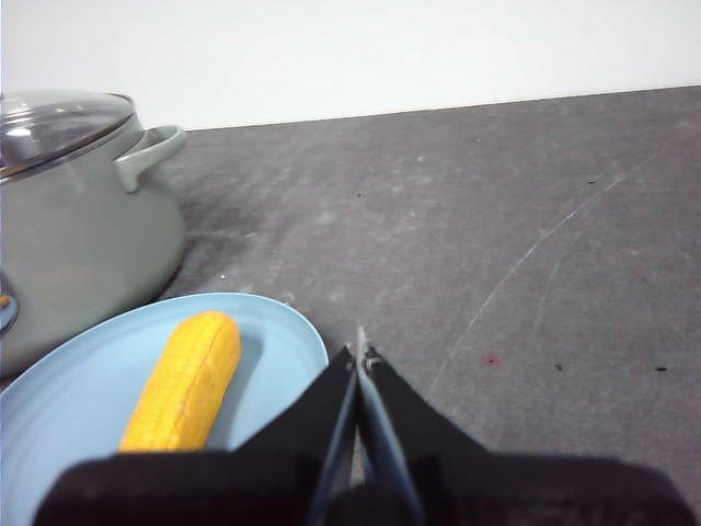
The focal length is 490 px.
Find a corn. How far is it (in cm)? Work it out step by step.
Location: (186, 378)
Edge pixels: (152, 374), (220, 403)
Span in pixels = sqrt((220 - 152)^2 + (403 - 374)^2) = 74 px
Physical span: about 4.0 cm
Distance = focal length * physical span / span in pixels = 490 * 4.0 / 74 = 26.5 cm
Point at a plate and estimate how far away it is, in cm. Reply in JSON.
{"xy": [66, 406], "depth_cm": 30.6}
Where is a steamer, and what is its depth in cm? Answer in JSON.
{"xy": [77, 236], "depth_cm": 31.6}
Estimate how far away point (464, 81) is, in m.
0.697
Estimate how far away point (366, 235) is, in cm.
44.4
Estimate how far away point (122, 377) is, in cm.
32.2
